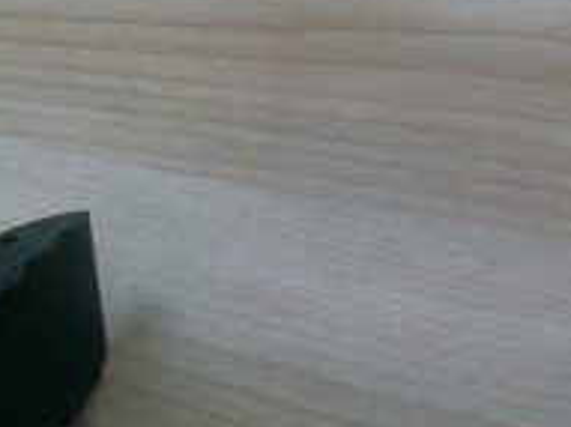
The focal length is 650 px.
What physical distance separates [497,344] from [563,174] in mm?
32

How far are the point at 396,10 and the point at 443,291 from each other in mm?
57

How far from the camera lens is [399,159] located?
0.359 feet

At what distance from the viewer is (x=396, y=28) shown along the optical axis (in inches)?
4.78

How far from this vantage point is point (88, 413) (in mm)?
98

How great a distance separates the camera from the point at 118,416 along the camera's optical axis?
3.83 inches

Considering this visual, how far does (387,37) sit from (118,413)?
0.079 m

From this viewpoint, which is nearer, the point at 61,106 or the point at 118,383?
the point at 118,383

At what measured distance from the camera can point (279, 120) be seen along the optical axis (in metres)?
0.115

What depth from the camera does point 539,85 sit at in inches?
4.43

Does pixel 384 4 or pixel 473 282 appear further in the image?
pixel 384 4

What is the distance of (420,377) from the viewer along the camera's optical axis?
0.309ft

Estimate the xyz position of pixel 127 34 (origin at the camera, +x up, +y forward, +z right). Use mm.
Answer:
(34, 127, -30)

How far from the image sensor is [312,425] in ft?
0.306

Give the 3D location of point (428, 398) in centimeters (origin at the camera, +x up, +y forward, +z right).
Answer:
(-2.7, 9.3, 2.1)

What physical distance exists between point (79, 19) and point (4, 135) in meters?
0.027

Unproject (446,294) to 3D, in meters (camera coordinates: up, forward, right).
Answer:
(-0.012, 0.099, 0.025)

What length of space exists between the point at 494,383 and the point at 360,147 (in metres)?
0.044

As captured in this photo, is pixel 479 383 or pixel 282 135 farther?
pixel 282 135

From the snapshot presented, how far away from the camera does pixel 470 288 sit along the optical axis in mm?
99
